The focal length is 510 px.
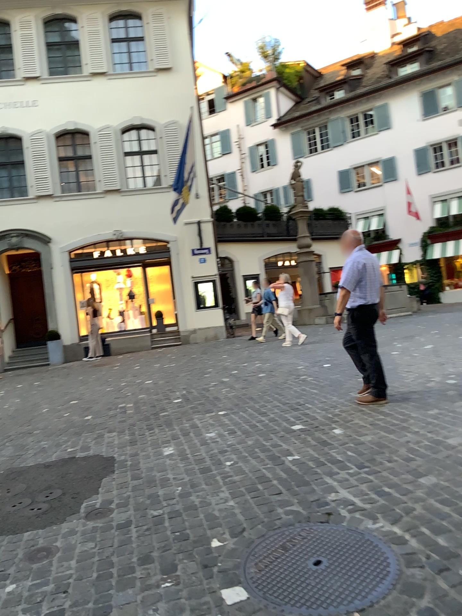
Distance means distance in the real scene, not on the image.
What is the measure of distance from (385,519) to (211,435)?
200 cm

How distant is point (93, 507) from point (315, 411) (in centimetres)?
228

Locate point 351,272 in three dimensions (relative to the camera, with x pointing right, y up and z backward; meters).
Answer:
(1.11, 0.27, -4.66)

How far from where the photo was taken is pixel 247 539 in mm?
2602

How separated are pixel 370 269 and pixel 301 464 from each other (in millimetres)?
1995

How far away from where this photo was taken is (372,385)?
4691mm

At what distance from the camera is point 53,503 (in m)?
3.36

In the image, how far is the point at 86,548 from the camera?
2.70m

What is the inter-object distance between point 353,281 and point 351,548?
267cm

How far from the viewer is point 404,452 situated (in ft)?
11.4

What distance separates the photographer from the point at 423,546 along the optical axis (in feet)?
7.77

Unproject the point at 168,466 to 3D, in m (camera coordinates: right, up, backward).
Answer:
(-0.45, -1.21, -3.74)

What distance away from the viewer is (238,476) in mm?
3416

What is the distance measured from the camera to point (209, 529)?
2.73 metres

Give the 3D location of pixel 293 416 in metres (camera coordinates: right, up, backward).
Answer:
(0.59, -1.06, -4.70)

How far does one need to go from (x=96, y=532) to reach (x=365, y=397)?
9.08ft

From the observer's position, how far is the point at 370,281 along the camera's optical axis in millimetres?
4672
